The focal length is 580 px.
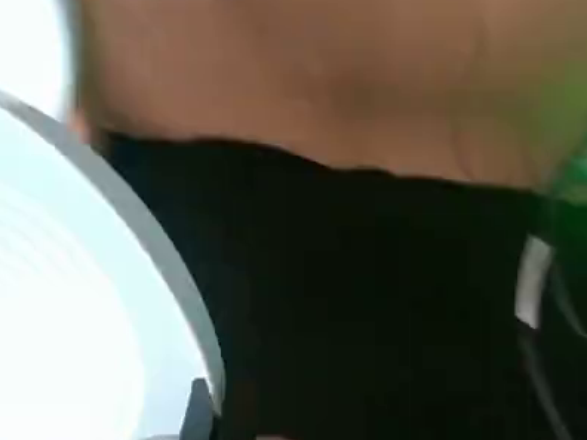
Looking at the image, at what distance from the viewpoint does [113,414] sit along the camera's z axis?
0.583ft

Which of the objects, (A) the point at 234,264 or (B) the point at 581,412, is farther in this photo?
(A) the point at 234,264

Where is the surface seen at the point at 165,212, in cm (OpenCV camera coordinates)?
(-18.4, -1.1, 81.3)

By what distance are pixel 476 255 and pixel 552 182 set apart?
0.121 metres

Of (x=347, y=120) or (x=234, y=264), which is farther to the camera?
(x=234, y=264)

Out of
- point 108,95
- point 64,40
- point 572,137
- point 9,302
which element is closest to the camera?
point 9,302

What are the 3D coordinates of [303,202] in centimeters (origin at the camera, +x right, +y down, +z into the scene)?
(1.2, -2.5, 78.1)

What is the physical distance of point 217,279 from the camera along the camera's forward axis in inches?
30.14

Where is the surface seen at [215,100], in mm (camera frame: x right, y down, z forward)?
(-96, -148, 699)

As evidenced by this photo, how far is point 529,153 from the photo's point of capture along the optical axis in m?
0.637

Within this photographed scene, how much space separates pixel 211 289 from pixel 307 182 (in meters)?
0.195

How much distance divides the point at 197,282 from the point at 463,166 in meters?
0.371

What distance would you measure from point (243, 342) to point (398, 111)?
1.122 feet

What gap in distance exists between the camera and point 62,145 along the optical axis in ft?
0.420

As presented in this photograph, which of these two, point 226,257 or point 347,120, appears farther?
point 226,257

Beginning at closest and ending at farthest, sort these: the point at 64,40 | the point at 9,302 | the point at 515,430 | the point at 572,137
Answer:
1. the point at 9,302
2. the point at 64,40
3. the point at 572,137
4. the point at 515,430

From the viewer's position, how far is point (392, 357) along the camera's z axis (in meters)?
0.696

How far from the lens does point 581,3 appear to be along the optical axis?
0.421 meters

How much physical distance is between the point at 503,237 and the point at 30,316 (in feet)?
2.115

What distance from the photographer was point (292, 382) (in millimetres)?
705

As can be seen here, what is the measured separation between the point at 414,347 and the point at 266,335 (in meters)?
0.181

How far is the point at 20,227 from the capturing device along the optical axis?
15.7 centimetres

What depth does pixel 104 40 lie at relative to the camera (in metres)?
0.629
